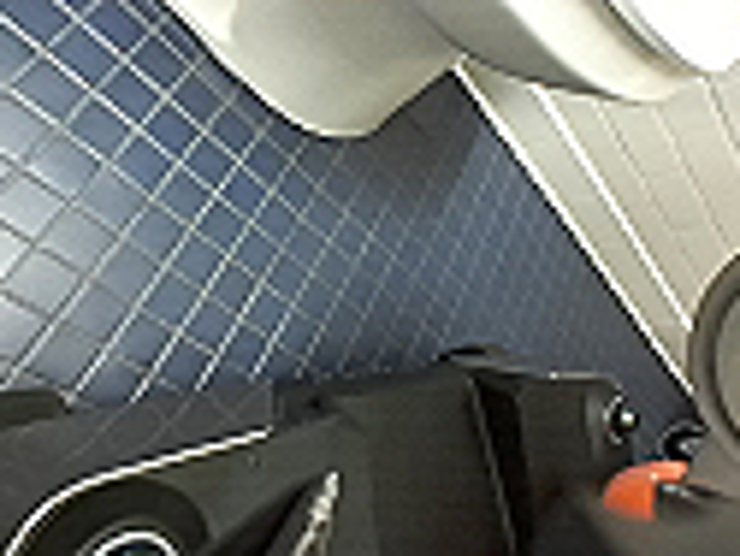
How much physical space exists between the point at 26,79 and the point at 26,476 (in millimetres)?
400

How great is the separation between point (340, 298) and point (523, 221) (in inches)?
18.31

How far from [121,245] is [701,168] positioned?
0.90m

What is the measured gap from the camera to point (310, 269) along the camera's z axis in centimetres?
69.5

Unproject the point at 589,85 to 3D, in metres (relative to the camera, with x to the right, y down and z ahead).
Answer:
(0.180, -0.158, 0.429)

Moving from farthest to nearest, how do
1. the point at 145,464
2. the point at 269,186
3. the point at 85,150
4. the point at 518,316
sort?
1. the point at 518,316
2. the point at 269,186
3. the point at 85,150
4. the point at 145,464

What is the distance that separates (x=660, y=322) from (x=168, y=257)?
1.16 meters

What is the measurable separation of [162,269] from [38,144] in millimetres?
160

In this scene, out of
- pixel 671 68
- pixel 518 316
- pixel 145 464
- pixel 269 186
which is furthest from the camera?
pixel 518 316

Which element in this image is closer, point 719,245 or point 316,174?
point 316,174

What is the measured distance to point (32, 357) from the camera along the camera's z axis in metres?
0.50

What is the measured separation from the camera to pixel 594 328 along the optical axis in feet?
3.73

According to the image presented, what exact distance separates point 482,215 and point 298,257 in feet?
1.27

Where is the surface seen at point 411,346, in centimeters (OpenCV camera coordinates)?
(6.2, 10.2, 78.8)

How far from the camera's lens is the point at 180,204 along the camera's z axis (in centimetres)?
60.2

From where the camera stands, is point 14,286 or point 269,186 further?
point 269,186

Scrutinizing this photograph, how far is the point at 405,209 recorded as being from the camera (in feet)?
2.66

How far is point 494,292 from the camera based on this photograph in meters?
0.93

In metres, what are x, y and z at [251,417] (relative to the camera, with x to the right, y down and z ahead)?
(-0.084, 0.099, 0.379)

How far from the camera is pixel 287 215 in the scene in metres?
0.68

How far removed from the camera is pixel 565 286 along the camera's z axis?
3.541 ft

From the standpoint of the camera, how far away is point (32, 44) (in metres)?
0.53
